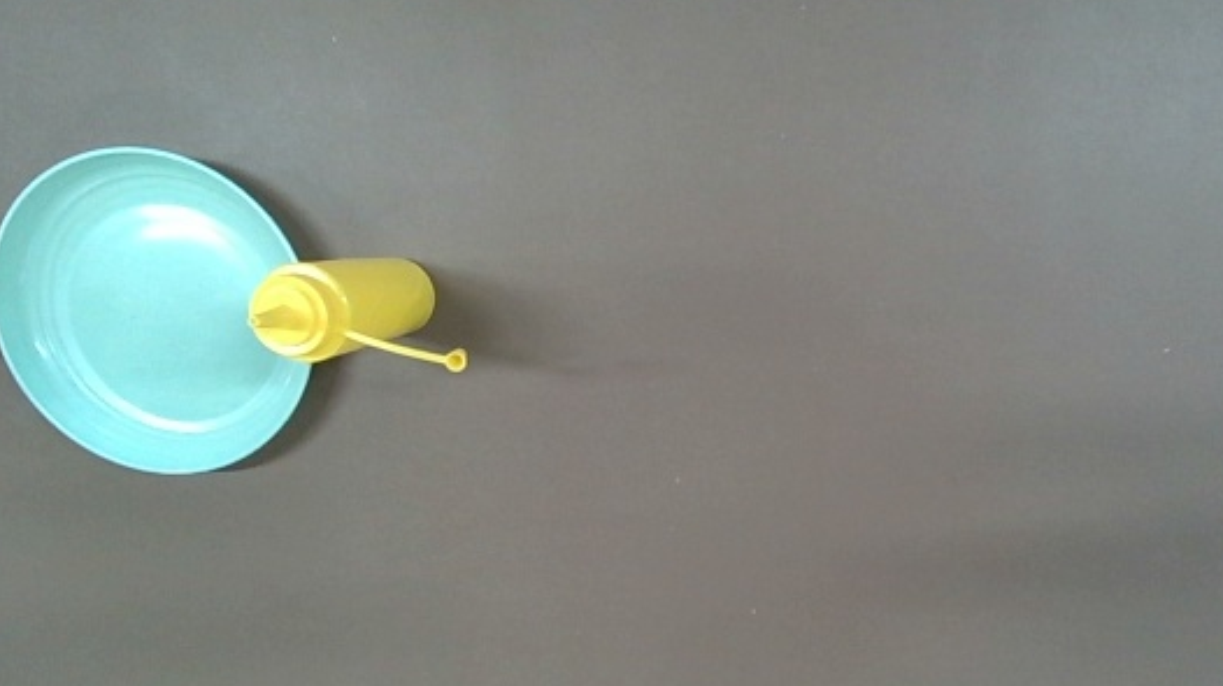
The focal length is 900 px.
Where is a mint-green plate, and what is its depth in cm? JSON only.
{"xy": [131, 310], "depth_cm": 56.6}
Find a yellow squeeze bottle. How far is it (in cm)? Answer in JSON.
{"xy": [340, 310], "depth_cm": 43.2}
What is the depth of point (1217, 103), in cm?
53.4
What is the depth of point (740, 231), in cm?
55.5
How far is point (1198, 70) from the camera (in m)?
0.529
